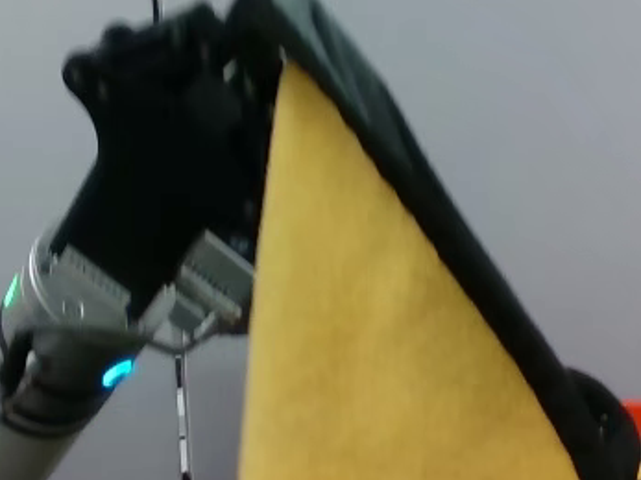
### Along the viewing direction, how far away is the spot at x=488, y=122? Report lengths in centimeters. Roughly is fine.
about 77 centimeters

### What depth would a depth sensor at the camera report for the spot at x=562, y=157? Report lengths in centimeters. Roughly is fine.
about 78 centimeters

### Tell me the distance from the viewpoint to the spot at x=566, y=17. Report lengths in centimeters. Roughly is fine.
about 77 centimeters

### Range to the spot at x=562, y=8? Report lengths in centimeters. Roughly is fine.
about 77 centimeters

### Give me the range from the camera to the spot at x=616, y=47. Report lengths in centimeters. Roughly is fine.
about 78 centimeters

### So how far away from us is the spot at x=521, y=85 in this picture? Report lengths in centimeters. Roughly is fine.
about 77 centimeters

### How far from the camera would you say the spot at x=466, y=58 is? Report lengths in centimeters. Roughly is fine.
about 76 centimeters

